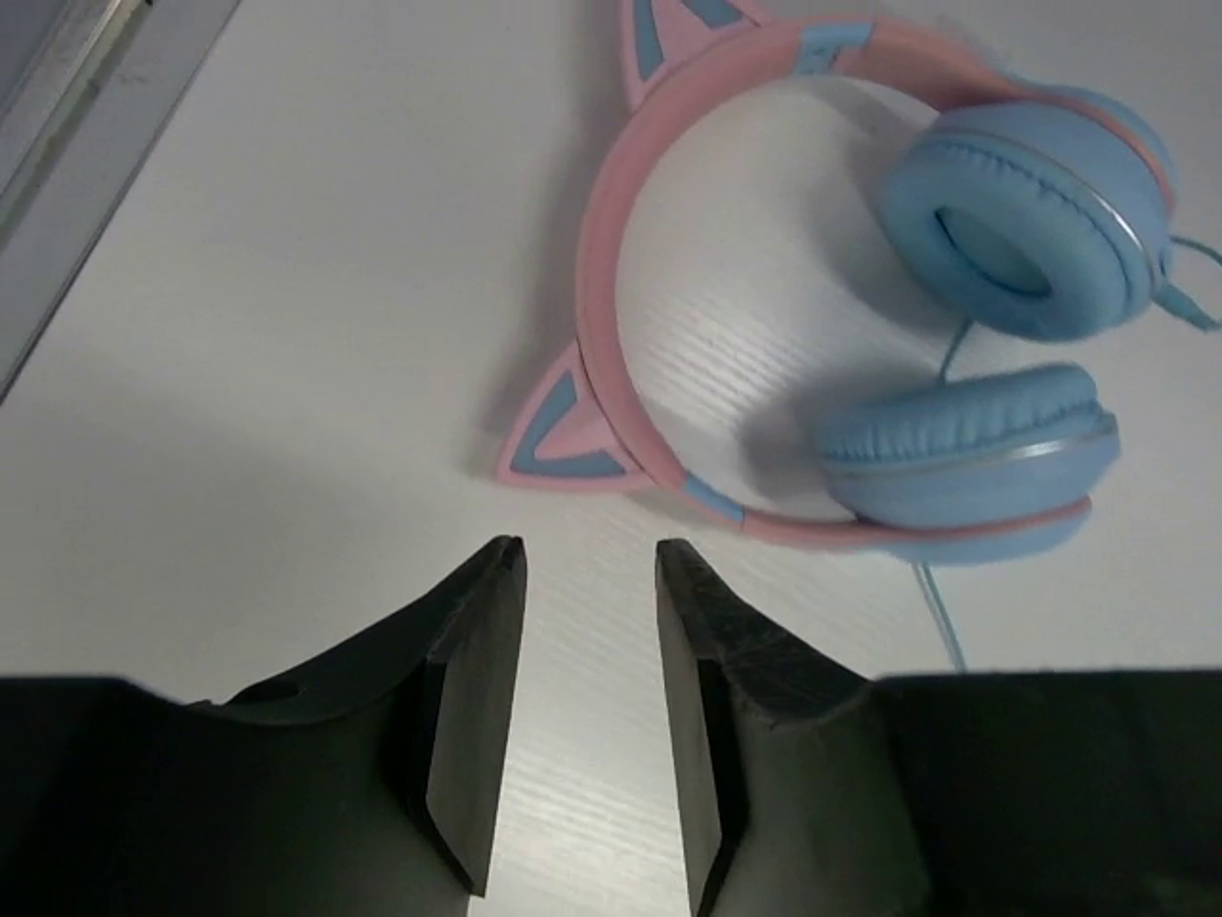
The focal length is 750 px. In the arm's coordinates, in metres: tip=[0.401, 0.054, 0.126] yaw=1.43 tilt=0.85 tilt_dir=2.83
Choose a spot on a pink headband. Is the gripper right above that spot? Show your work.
Pink headband: pixel (583, 434)
Going straight down, the gripper lands at: (538, 499)
Error right in the picture: about 0.012 m
Error up in the picture: about 0.022 m
Picture right, in the arm's axes = (cos(yaw), sin(yaw)) = (cos(1.43), sin(1.43)) = (0.140, 0.990)
Picture up, in the arm's axes = (-sin(yaw), cos(yaw)) = (-0.990, 0.140)
Move = error right * picture right + error up * picture up = 0.012 * (0.140, 0.990) + 0.022 * (-0.990, 0.140) = (-0.020, 0.015) m
New position = tip + move = (0.401, 0.054) + (-0.020, 0.015) = (0.381, 0.069) m
Distance to move = sqrt((-0.020)^2 + 0.015^2) = 0.025 m
Lined up (within 0.02 m)? 0.025 >= 0.02, so no
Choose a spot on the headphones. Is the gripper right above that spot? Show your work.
Headphones: pixel (1028, 209)
Going straight down, the gripper lands at: (538, 499)
Error right in the picture: about 0.131 m
Error up in the picture: about 0.085 m
Picture right, in the arm's axes = (cos(yaw), sin(yaw)) = (cos(1.43), sin(1.43)) = (0.140, 0.990)
Picture up, in the arm's axes = (-sin(yaw), cos(yaw)) = (-0.990, 0.140)
Move = error right * picture right + error up * picture up = 0.131 * (0.140, 0.990) + 0.085 * (-0.990, 0.140) = (-0.066, 0.142) m
New position = tip + move = (0.401, 0.054) + (-0.066, 0.142) = (0.335, 0.196) m
Distance to move = sqrt((-0.066)^2 + 0.142^2) = 0.157 m
Lined up (within 0.02 m)? 0.157 >= 0.02, so no
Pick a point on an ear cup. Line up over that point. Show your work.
Ear cup: pixel (1007, 447)
Going straight down, the gripper lands at: (538, 499)
Error right in the picture: about 0.123 m
Error up in the picture: about 0.018 m
Picture right, in the arm's axes = (cos(yaw), sin(yaw)) = (cos(1.43), sin(1.43)) = (0.140, 0.990)
Picture up, in the arm's axes = (-sin(yaw), cos(yaw)) = (-0.990, 0.140)
Move = error right * picture right + error up * picture up = 0.123 * (0.140, 0.990) + 0.018 * (-0.990, 0.140) = (-0.001, 0.124) m
New position = tip + move = (0.401, 0.054) + (-0.001, 0.124) = (0.400, 0.178) m
Distance to move = sqrt((-0.001)^2 + 0.124^2) = 0.124 m
Lined up before the move (within 0.02 m)? 0.124 >= 0.02, so no
